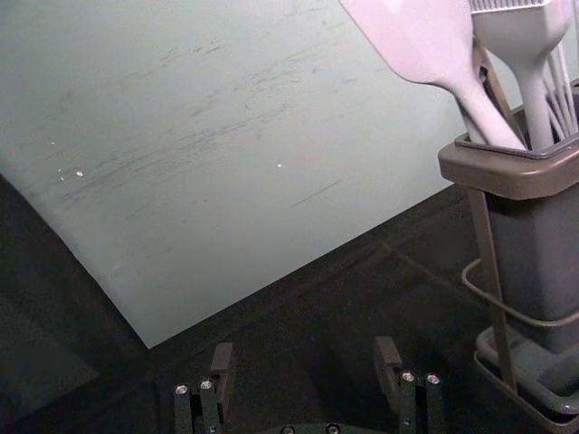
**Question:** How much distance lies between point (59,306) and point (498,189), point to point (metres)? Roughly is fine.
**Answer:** approx. 0.65 metres

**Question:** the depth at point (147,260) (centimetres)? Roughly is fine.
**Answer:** approx. 67 centimetres

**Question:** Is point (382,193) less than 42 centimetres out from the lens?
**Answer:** no

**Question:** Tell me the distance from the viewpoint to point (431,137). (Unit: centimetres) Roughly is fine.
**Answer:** approx. 80 centimetres

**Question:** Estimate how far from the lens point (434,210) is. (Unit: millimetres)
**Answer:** approx. 431 millimetres

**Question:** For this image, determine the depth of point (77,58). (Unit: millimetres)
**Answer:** approx. 546 millimetres

